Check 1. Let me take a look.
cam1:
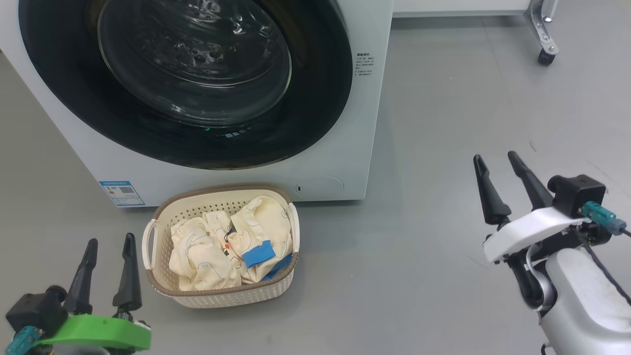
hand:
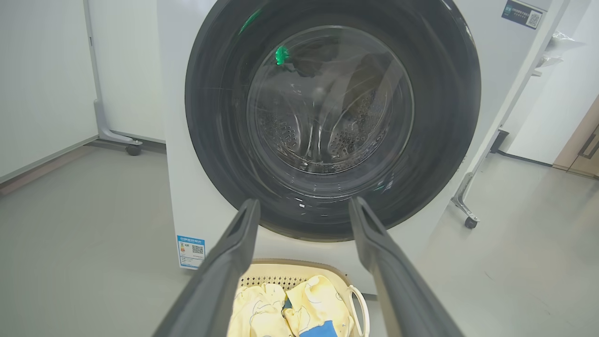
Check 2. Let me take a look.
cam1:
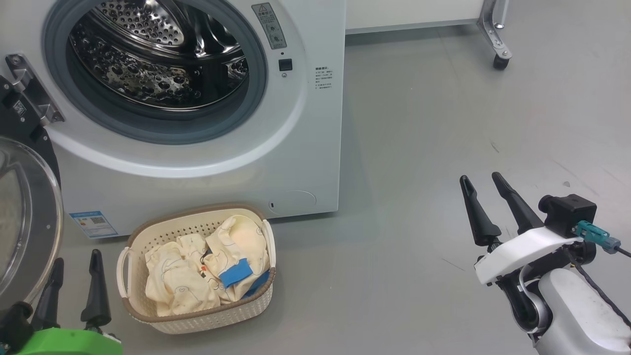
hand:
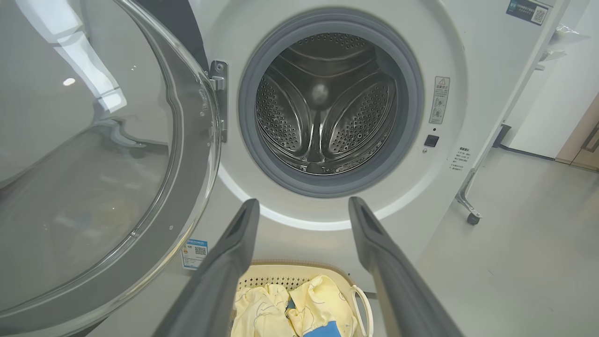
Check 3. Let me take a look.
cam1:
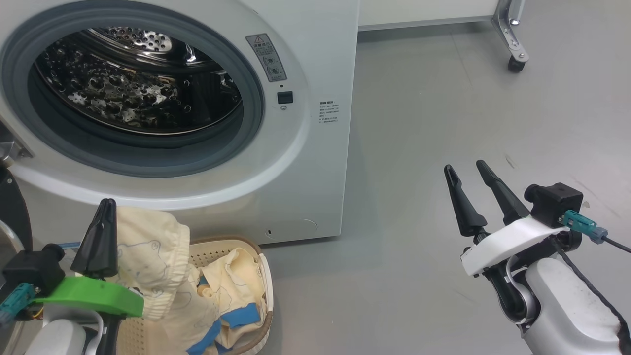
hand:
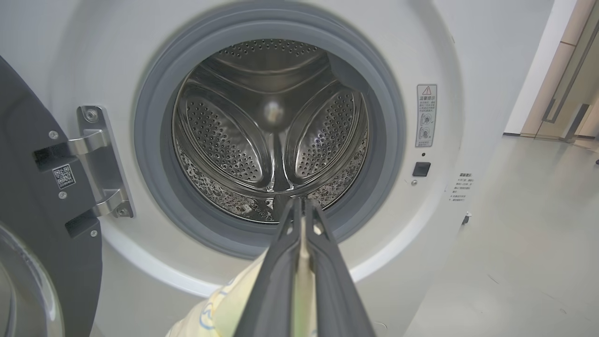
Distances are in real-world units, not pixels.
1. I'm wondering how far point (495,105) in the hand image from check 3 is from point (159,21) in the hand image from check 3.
34.3 cm
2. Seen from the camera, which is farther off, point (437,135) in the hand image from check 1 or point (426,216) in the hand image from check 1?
point (426,216) in the hand image from check 1
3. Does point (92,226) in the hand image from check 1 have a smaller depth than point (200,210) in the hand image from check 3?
nope
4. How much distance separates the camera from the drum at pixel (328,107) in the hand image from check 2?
64.6 cm
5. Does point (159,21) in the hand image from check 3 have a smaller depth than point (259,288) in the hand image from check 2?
yep
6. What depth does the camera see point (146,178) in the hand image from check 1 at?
88.8 cm
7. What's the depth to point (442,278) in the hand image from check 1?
65.5 cm
